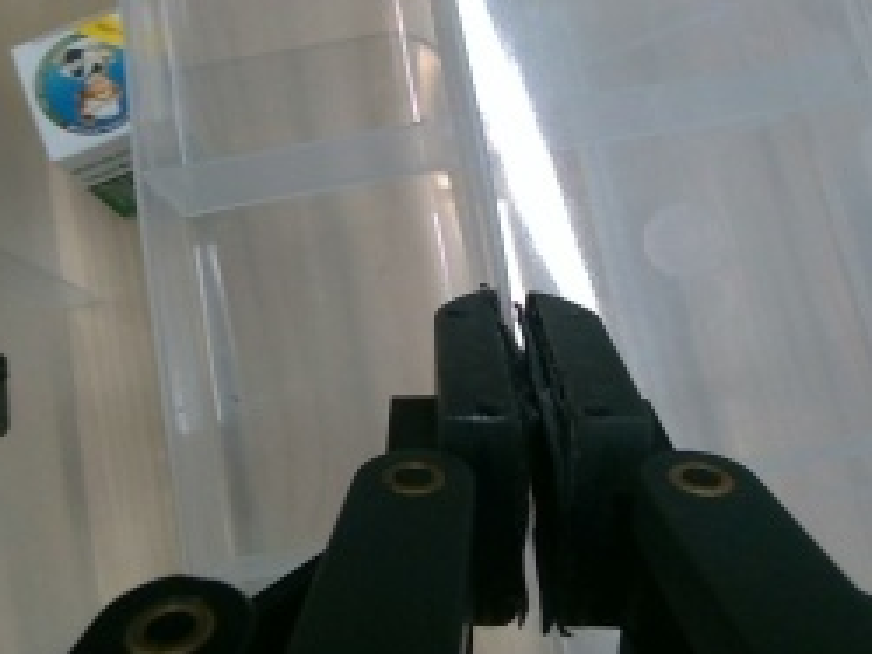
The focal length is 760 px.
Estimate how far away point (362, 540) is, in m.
0.065
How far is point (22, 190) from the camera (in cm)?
30.5
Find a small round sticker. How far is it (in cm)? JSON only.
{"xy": [82, 71], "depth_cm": 24.6}
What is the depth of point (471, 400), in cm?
8.4
